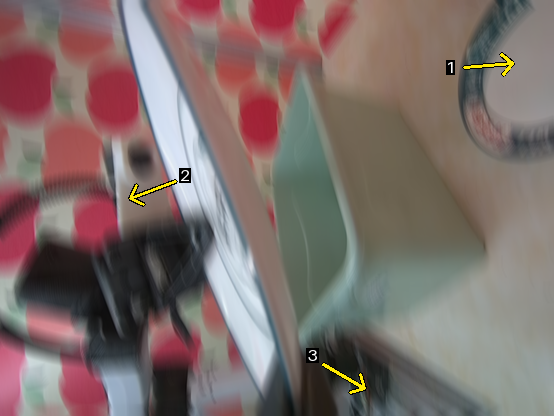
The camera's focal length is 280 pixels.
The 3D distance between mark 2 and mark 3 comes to 529 mm.
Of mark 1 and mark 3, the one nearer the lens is mark 1.
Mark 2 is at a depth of 253 mm.
